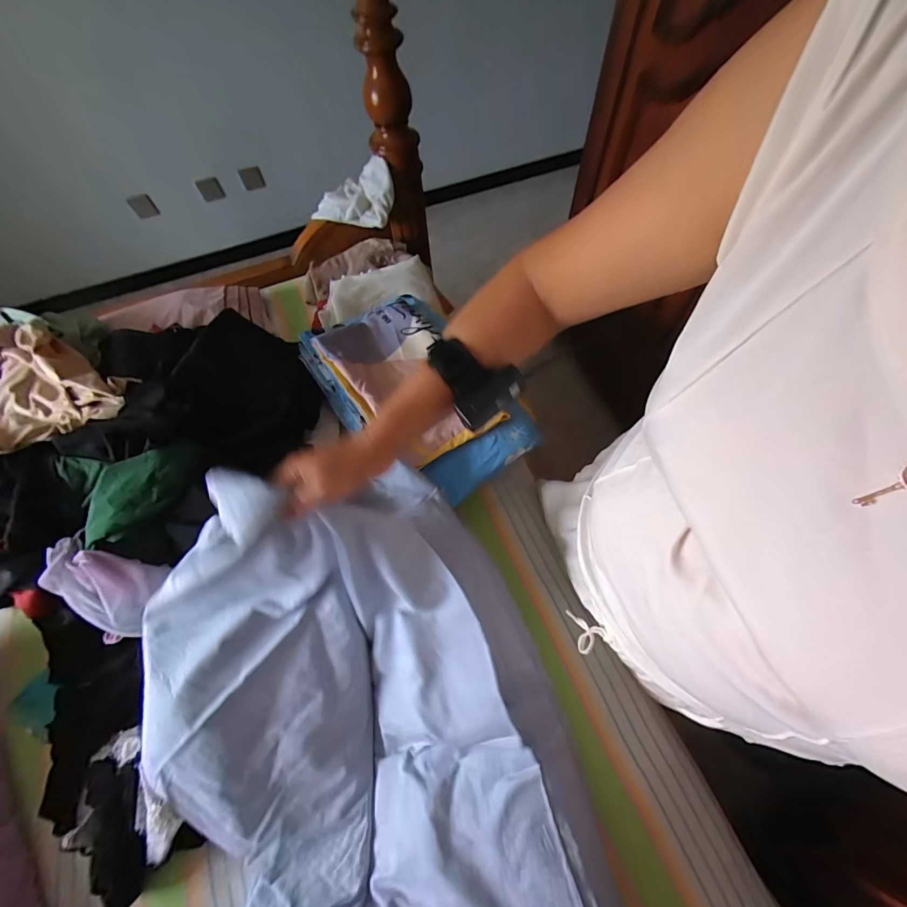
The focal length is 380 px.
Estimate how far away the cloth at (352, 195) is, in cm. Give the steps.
Edges: (318, 203), (393, 203)
Real span ≈ 18.8 cm
Span in pixels = 393 − 318 = 75 px
Distance from the camera = focal length × real span ÷ span in pixels = 380 × 18.8 ÷ 75 = 95.3 cm
